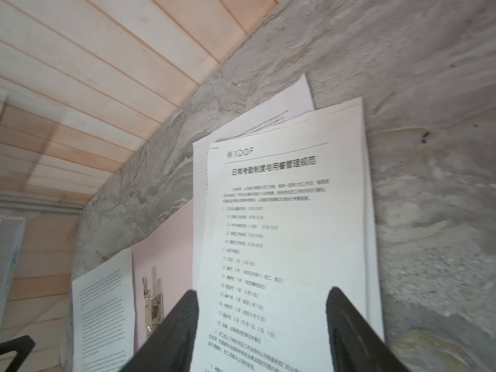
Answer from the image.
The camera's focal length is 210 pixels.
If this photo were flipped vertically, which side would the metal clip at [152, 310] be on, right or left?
left

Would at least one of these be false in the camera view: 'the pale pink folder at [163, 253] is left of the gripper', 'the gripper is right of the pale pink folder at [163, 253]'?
no

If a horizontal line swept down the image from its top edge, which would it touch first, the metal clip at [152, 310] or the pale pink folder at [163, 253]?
the pale pink folder

